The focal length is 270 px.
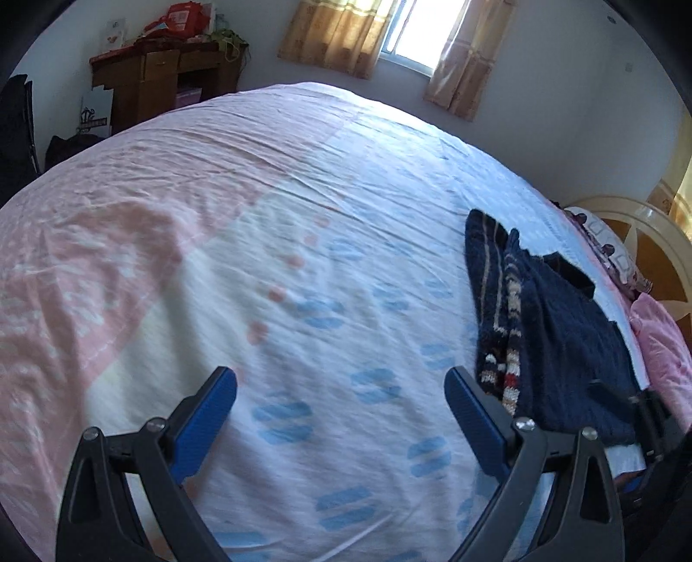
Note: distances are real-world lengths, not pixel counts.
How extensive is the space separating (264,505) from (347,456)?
0.050 meters

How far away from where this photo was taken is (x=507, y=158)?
1.676m

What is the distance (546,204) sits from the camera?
0.860 metres

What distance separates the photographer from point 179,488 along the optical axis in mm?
42

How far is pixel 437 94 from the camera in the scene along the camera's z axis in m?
1.434

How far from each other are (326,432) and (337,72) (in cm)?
225.8

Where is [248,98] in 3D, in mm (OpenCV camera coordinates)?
(-211, -464, 473)

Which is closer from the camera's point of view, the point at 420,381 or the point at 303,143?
the point at 420,381

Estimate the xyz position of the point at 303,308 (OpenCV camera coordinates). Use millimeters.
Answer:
(-22, 9, 166)

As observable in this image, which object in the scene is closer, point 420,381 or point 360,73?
point 420,381

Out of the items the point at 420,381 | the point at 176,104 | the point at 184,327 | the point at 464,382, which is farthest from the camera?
the point at 176,104

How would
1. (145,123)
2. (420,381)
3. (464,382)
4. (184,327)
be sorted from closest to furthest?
(464,382), (184,327), (420,381), (145,123)

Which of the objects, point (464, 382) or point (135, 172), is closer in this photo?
point (464, 382)

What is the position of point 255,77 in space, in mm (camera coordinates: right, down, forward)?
(-697, -1827, 1586)

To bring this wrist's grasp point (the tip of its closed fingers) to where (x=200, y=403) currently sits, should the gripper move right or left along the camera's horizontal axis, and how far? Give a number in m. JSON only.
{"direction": "left", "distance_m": 0.049}

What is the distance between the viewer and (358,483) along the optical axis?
10.9 cm

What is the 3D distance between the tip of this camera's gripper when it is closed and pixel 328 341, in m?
0.028

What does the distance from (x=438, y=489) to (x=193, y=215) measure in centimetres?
25.6

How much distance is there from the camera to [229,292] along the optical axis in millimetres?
154

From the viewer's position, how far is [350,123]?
514 millimetres

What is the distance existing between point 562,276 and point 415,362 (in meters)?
0.355

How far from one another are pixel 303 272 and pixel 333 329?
0.161 feet

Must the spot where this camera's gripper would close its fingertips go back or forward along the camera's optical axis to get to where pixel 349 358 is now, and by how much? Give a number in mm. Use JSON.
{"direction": "forward", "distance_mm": 24}

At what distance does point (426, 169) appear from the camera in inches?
17.48

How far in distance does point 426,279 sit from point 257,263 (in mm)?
146

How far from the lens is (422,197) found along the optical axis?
352 millimetres

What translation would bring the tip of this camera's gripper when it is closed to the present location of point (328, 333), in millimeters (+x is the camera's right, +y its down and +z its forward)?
(-6, -11, 30)
